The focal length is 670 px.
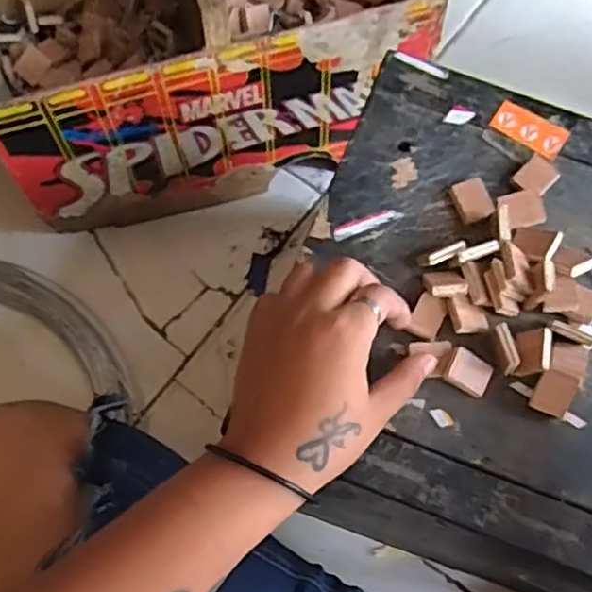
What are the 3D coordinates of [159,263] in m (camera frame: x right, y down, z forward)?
(-0.125, -0.025, 0.639)

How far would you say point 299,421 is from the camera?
30.5 centimetres

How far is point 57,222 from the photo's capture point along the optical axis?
618mm

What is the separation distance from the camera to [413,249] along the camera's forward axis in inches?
16.17

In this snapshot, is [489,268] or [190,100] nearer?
[489,268]

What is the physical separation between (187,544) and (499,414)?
18.8cm

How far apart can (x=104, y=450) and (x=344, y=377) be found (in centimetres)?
18.9

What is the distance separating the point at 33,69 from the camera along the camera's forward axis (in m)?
0.59

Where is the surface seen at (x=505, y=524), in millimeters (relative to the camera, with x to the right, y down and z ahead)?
(112, 121, 339)

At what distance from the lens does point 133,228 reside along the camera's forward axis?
25.70 inches

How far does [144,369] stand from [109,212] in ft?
0.47

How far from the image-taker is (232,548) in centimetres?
29.5

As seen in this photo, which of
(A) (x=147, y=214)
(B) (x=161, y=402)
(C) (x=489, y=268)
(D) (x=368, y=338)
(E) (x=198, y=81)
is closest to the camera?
(D) (x=368, y=338)

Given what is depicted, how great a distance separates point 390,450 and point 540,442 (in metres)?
0.08

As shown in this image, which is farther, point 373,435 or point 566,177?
point 566,177

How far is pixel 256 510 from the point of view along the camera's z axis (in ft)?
0.98

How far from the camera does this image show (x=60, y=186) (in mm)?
575

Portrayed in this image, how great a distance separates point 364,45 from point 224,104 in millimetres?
113

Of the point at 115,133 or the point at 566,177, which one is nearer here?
the point at 566,177

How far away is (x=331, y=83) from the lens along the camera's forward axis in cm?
57.0

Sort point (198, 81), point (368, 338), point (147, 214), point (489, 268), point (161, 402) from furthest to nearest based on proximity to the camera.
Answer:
point (147, 214) > point (161, 402) > point (198, 81) > point (489, 268) > point (368, 338)

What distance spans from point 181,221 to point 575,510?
1.452ft

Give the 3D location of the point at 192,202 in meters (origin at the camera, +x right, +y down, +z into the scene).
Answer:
(-0.094, -0.081, 0.646)
